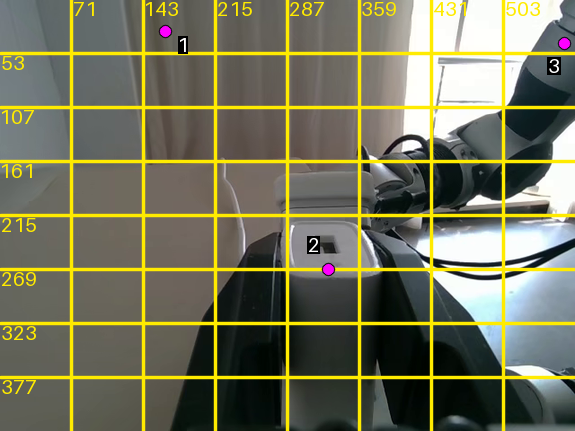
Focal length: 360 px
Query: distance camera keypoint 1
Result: 124.1 cm.
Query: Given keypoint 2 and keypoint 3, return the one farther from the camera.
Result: Keypoint 3.
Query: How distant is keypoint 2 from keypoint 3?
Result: 29.8 cm.
